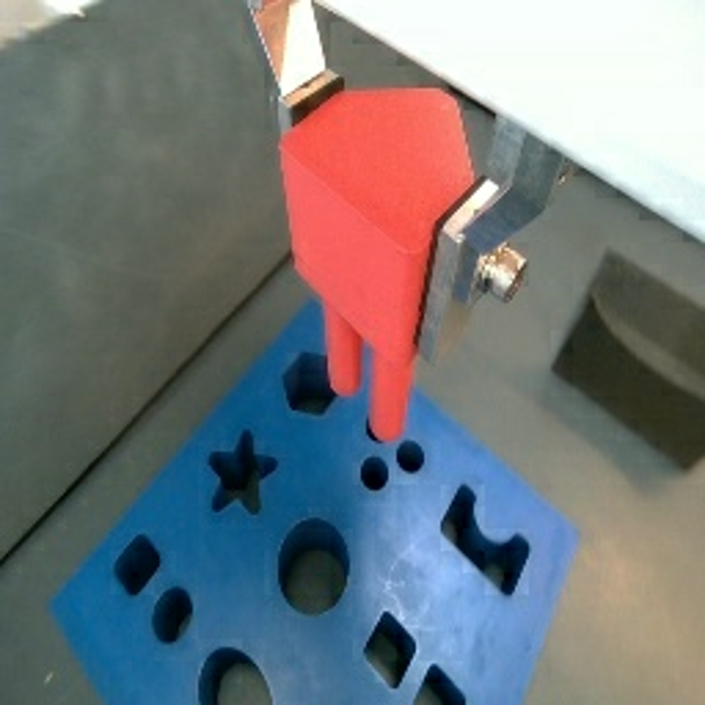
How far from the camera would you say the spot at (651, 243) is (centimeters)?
46.4 cm
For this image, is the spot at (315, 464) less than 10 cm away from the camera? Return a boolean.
false
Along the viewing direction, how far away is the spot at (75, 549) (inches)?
12.1 in
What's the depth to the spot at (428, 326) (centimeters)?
13.2 cm
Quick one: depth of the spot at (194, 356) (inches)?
15.1 in
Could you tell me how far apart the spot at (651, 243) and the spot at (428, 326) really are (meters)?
0.462 m
